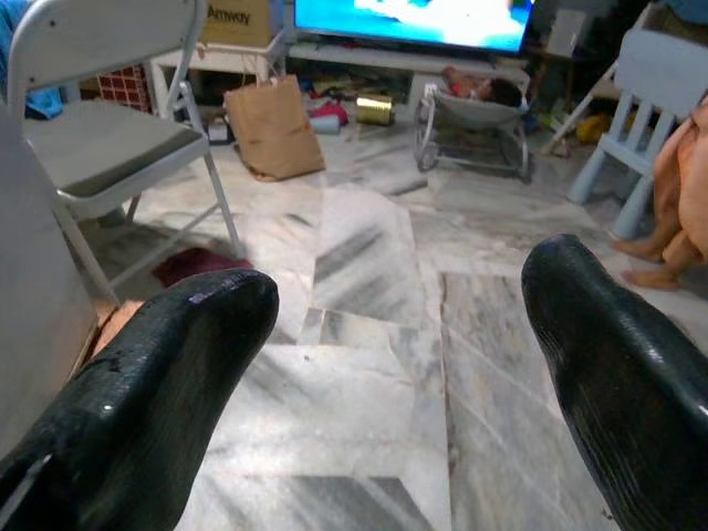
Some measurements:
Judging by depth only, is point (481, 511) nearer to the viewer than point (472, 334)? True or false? true
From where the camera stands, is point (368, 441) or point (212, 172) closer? point (368, 441)
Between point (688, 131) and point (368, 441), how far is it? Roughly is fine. 119 cm
